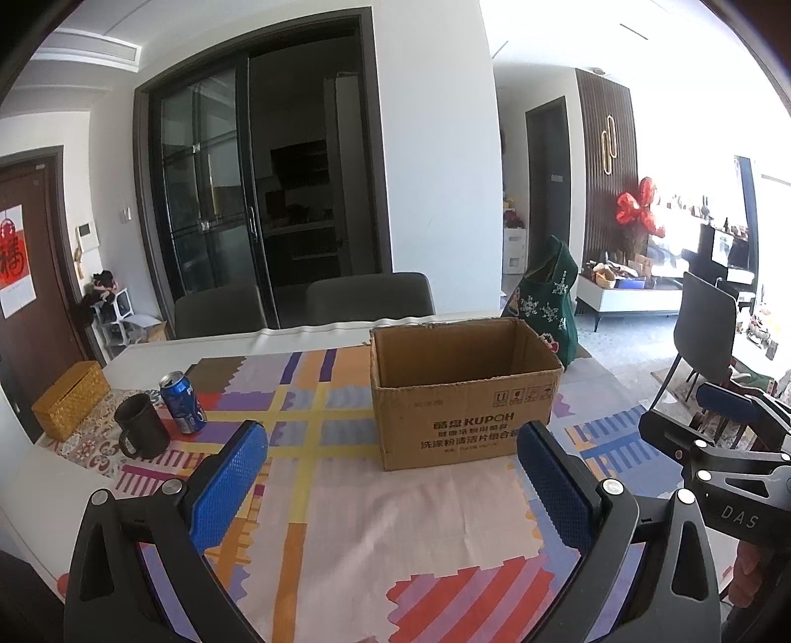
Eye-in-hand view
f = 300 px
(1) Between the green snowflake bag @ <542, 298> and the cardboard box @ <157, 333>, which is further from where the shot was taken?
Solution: cardboard box
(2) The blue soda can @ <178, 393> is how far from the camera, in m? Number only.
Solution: 0.422
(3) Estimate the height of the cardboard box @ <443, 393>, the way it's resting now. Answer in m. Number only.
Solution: 0.149
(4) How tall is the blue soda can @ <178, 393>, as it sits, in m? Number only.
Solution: 0.110
